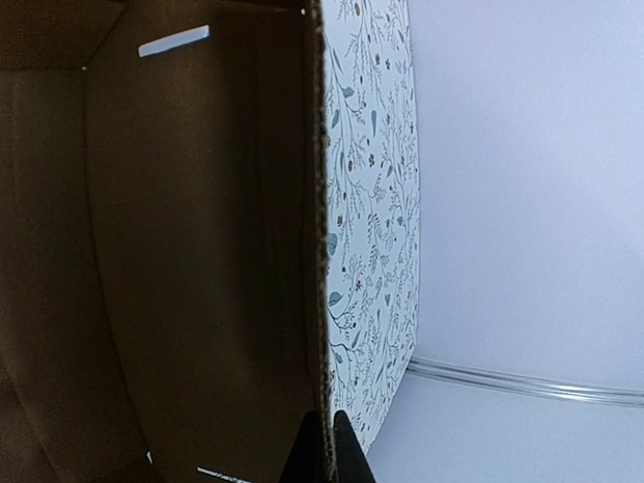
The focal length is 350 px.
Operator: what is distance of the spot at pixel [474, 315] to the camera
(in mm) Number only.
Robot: 686
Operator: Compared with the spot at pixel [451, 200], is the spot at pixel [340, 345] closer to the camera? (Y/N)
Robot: Y.
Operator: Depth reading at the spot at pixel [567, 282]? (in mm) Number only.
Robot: 560
